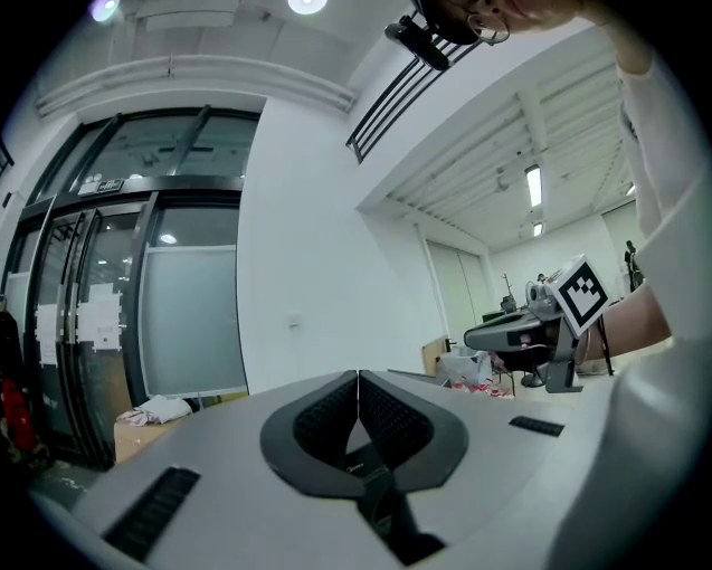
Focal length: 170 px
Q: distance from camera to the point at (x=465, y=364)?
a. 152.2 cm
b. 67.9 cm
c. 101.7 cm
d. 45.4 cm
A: a
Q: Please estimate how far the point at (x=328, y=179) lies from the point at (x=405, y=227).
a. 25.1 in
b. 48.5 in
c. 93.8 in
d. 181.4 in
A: b
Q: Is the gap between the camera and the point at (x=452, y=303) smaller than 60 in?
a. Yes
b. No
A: b
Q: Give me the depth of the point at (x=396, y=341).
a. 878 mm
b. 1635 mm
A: b
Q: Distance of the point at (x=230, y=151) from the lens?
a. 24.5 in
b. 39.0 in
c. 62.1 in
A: c
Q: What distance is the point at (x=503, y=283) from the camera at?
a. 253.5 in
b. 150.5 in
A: b
